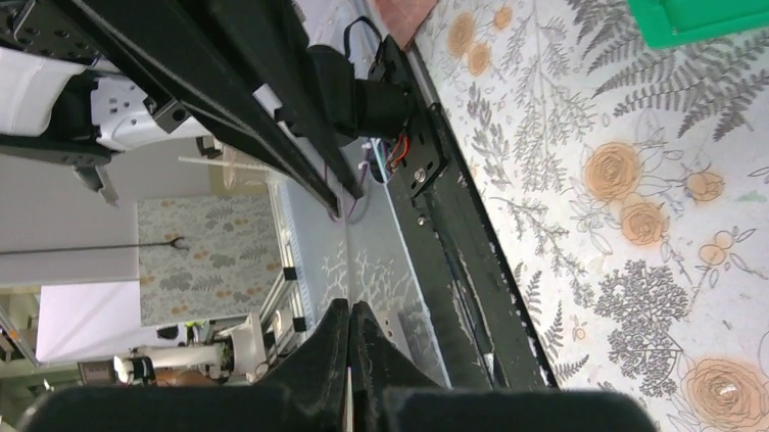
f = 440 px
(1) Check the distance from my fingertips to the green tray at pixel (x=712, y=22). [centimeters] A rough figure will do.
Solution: 23 cm
